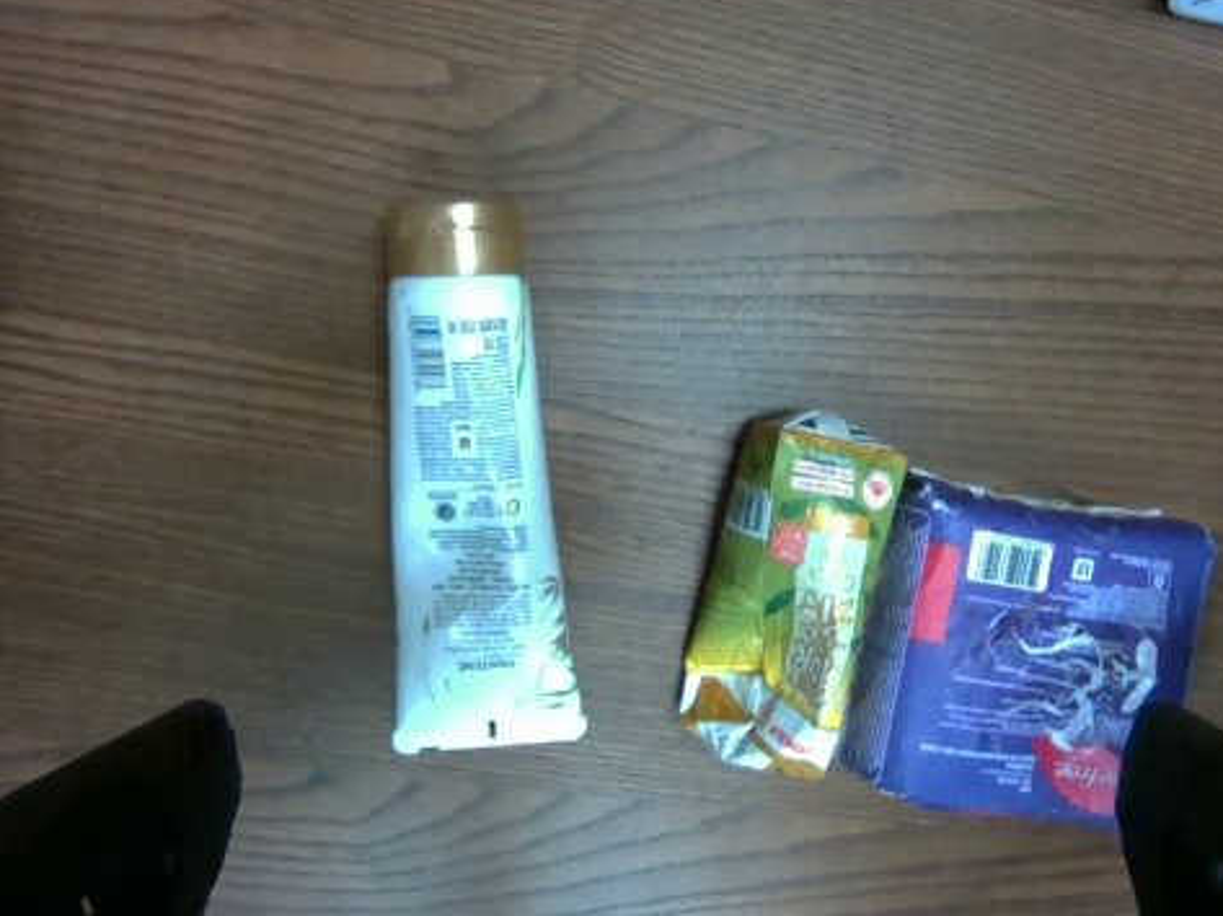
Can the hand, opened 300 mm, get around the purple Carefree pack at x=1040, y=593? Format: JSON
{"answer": true}
